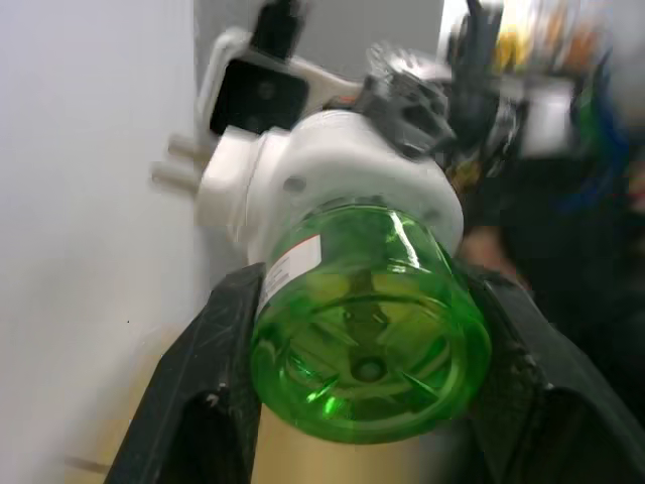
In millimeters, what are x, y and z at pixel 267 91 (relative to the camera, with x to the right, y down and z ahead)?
(-25, -69, 185)

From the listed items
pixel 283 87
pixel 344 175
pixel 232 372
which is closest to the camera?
pixel 232 372

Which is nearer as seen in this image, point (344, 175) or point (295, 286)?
point (295, 286)

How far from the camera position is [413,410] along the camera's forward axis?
73mm

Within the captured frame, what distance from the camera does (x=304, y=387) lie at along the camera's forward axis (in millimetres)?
72

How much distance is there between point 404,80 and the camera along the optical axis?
12.1cm

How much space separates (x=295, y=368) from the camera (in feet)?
0.232

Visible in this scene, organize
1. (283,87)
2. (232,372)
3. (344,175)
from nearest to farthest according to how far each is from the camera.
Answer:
(232,372) → (344,175) → (283,87)

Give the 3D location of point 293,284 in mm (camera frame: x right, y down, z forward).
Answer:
(-5, 8, 67)

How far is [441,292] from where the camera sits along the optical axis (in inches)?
2.59

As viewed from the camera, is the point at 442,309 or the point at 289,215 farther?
the point at 289,215

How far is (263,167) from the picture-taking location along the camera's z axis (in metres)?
0.104

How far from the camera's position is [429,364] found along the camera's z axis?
7.0 cm

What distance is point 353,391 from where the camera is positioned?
7.3 cm

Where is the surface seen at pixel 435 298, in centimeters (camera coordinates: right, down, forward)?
(1.9, 1.0, 6.5)

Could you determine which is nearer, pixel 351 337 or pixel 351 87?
pixel 351 337

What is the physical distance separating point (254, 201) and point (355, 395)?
56 millimetres

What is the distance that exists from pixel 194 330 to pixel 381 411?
0.038 meters

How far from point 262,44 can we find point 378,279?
0.483 feet

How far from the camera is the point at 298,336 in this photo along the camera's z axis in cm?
6.8

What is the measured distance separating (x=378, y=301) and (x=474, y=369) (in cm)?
2.2

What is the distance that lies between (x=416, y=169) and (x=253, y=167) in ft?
0.142
